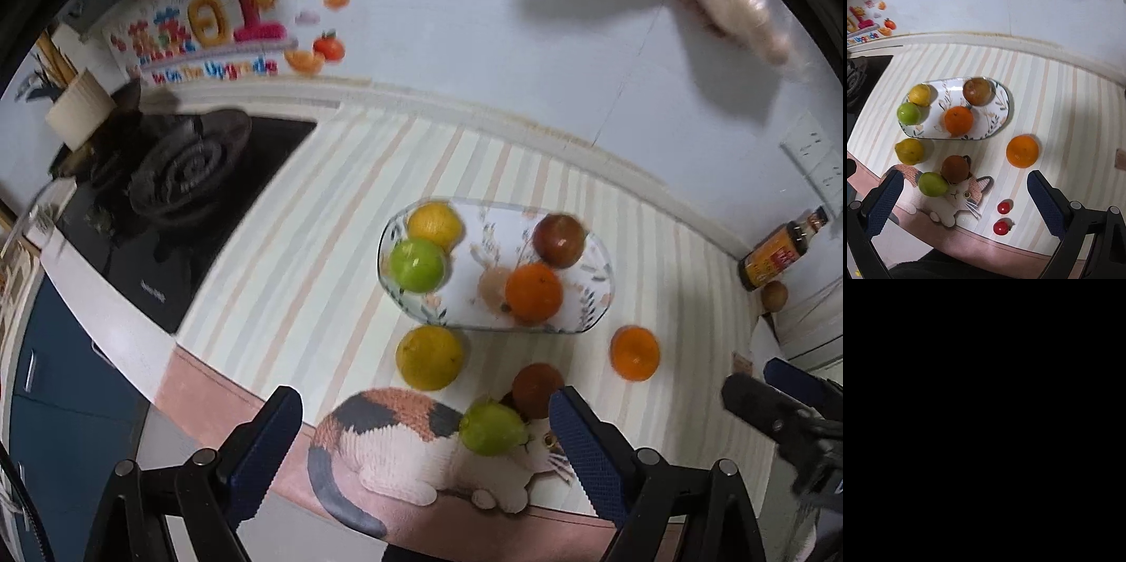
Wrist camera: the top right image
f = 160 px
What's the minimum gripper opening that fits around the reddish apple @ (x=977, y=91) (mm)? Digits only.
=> 62
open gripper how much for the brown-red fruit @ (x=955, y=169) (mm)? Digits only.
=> 56
